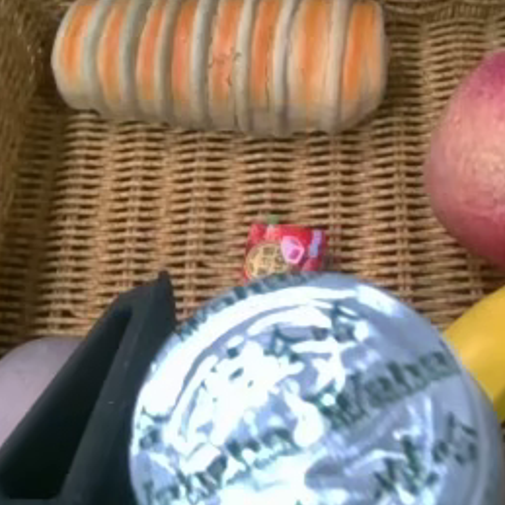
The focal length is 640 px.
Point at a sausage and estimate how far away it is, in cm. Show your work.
Pixel: (256, 61)
Opposite edges: (51, 58), (387, 58)
Size in pixels = 387 - 51 = 336 px
Physical size ≈ 14.6 cm
Distance = focal length × physical size / size in pixels = 640 × 14.6 / 336 = 27.8 cm
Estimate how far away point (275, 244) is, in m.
0.22
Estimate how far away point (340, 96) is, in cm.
25.6
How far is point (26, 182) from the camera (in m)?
0.29
